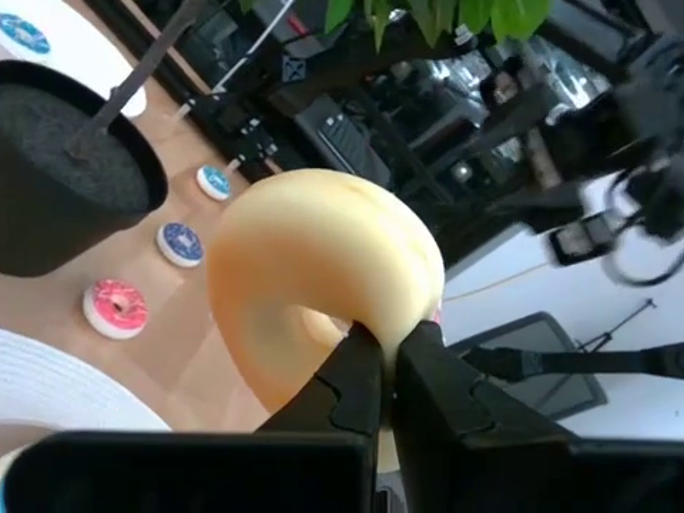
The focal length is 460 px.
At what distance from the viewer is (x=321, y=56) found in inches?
25.13

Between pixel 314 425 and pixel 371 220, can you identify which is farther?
pixel 371 220

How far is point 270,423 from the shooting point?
6.1 centimetres

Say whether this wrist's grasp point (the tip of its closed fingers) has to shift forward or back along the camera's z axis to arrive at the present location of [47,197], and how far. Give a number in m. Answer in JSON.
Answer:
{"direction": "forward", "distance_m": 0.143}

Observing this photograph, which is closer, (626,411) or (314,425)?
(314,425)

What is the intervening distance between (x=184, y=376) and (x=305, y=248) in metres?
0.32

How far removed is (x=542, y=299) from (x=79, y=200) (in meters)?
3.14

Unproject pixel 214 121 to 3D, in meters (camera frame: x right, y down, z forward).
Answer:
(-0.199, -0.209, 0.711)

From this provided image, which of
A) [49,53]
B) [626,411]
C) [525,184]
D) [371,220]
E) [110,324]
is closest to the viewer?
[371,220]

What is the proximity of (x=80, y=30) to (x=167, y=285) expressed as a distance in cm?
35.0

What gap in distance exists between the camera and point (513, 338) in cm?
193.8

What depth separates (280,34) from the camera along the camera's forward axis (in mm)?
980

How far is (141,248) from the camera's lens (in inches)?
16.98

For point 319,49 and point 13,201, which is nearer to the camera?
point 13,201

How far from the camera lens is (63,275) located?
0.34 metres

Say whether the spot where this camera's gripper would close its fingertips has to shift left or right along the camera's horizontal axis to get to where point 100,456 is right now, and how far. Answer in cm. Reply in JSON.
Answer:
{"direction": "left", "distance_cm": 2.4}

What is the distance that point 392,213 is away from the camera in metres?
0.11

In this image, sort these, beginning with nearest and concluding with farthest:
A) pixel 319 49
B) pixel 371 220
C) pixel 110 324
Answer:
1. pixel 371 220
2. pixel 110 324
3. pixel 319 49

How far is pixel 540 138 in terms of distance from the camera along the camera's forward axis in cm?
40.1

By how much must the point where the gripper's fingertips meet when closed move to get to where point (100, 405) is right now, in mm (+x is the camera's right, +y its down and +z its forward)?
(-166, 78, 186)

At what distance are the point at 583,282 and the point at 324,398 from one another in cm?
325.2

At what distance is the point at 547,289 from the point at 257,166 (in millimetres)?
2693

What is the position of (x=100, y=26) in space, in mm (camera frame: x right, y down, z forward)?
(-348, -331, 648)

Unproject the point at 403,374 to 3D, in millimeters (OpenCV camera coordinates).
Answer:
(10, 20, 77)

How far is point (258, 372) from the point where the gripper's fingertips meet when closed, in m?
0.03

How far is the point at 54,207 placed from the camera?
25.8 centimetres

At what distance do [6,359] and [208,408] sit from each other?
0.16m
